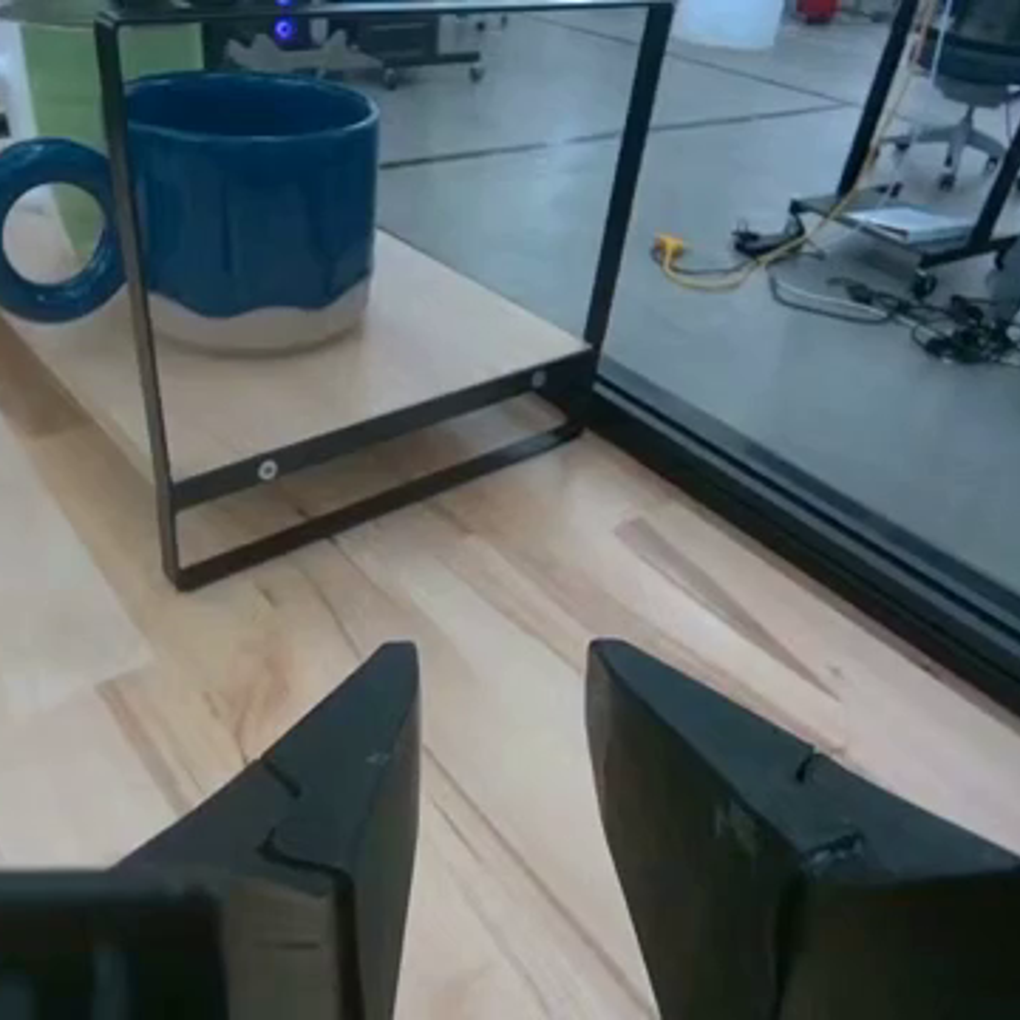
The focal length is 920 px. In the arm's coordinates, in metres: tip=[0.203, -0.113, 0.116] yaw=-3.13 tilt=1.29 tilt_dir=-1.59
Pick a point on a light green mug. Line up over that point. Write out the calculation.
Light green mug: at (35, 72)
Going straight down, the gripper lands: below the picture
Gap right in the picture ≈ -0.166 m
Gap up in the picture ≈ 0.330 m
Picture right, in the arm's axes = (cos(yaw), sin(yaw)) = (cos(-3.13), sin(-3.13)) = (-1.000, -0.012)
Picture up, in the arm's axes = (-sin(yaw), cos(yaw)) = (0.012, -1.000)
Move = gap right * picture right + gap up * picture up = -0.166 * (-1.000, -0.012) + 0.330 * (0.012, -1.000) = (0.170, -0.328) m
New position = tip + move = (0.203, -0.113) + (0.170, -0.328) = (0.373, -0.441) m
Length of the move = sqrt(0.170^2 + (-0.328)^2) = 0.369 m
Lined up before the move (within 0.02 m)? 0.369 >= 0.02, so no
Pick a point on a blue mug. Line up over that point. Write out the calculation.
Blue mug: at (250, 143)
Going straight down, the gripper lands: below the picture
Gap right in the picture ≈ -0.068 m
Gap up in the picture ≈ 0.261 m
Picture right, in the arm's axes = (cos(yaw), sin(yaw)) = (cos(-3.13), sin(-3.13)) = (-1.000, -0.012)
Picture up, in the arm's axes = (-sin(yaw), cos(yaw)) = (0.012, -1.000)
Move = gap right * picture right + gap up * picture up = -0.068 * (-1.000, -0.012) + 0.261 * (0.012, -1.000) = (0.071, -0.260) m
New position = tip + move = (0.203, -0.113) + (0.071, -0.260) = (0.274, -0.373) m
Length of the move = sqrt(0.071^2 + (-0.260)^2) = 0.270 m
Lined up before the move (within 0.02 m)? 0.270 >= 0.02, so no
